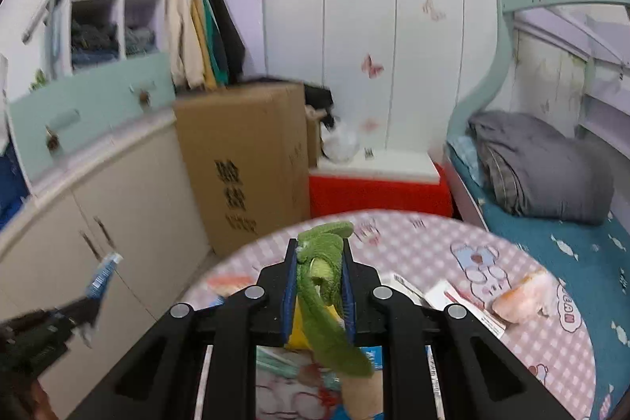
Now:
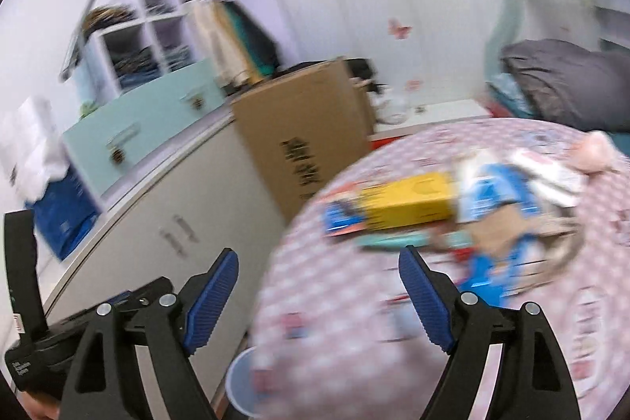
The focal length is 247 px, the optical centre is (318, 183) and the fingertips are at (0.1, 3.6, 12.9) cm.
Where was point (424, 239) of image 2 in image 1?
[295, 369]
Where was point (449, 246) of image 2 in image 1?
[316, 384]
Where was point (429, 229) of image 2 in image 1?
[303, 360]
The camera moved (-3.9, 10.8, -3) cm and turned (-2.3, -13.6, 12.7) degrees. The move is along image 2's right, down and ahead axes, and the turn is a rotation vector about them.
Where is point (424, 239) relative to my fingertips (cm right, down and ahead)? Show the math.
In image 1: (295, 369)
Lens distortion: too large to triangulate
Depth by eye: about 20.9 cm
Right of the camera: about 9.8 cm
Down from the camera: about 5.2 cm
Offset = (right, down, depth) - fingertips = (9.8, 5.2, 20.9) - (0.1, 3.6, 12.9) = (9.7, 1.6, 8.0) cm
Is that point where the fingertips would close? no
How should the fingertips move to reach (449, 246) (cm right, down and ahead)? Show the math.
In image 1: (316, 384)
Lens distortion: too large to triangulate
Depth by eye: about 19.2 cm
Right of the camera: about 11.6 cm
Down from the camera: about 5.6 cm
Offset = (right, down, depth) - fingertips = (11.6, 5.6, 19.2) - (0.1, 3.6, 12.9) = (11.5, 2.0, 6.3) cm
Is that point where the fingertips would close? no
